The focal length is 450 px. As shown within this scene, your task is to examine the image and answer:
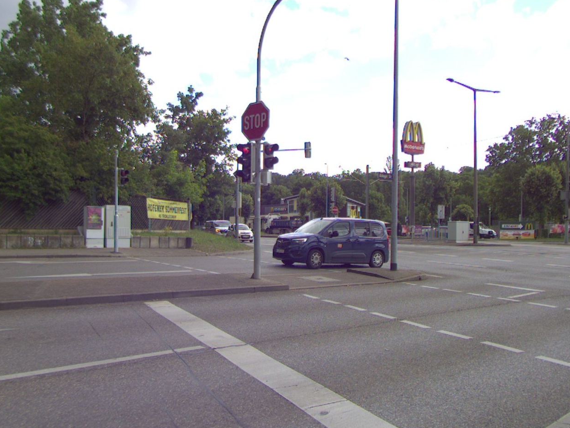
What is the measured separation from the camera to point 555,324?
7.60m

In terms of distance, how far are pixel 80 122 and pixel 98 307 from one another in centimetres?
1654

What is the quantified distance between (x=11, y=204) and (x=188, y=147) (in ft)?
74.8

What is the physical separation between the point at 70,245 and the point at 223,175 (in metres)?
24.1

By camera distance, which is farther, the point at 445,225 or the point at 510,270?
the point at 445,225

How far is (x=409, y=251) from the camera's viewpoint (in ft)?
78.5

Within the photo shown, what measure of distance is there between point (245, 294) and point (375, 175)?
6862 millimetres

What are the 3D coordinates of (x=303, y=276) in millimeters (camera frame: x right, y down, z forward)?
(466, 1606, 12192)

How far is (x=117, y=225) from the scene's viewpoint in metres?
19.3

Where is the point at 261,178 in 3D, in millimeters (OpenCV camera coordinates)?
(-605, -821, 11075)

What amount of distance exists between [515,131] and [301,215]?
3284cm

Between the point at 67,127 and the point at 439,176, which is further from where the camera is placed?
the point at 439,176

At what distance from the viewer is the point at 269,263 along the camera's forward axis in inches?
610

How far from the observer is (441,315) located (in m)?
7.96

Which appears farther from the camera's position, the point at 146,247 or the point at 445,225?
the point at 445,225

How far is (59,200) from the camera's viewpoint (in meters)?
18.7

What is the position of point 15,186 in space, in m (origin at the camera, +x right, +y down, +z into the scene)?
(-10.67, -1.04, 16.92)

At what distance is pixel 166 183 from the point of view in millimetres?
25755

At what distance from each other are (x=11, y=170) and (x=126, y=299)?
12.0 metres

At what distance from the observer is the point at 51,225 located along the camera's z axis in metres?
18.4

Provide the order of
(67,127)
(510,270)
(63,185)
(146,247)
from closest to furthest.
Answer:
(510,270)
(63,185)
(146,247)
(67,127)

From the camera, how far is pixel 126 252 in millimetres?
17312

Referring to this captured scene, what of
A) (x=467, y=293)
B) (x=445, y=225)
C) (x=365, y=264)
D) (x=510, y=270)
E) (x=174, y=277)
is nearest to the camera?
(x=174, y=277)
